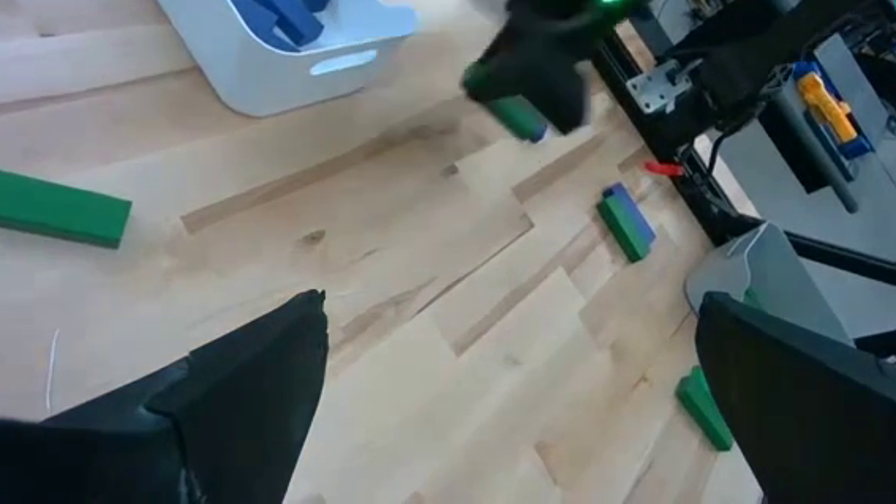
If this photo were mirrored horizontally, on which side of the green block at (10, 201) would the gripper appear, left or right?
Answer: left
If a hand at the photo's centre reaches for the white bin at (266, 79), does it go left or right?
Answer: left
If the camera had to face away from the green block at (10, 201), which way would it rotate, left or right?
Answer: right
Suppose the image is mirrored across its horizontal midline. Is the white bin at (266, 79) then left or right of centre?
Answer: left
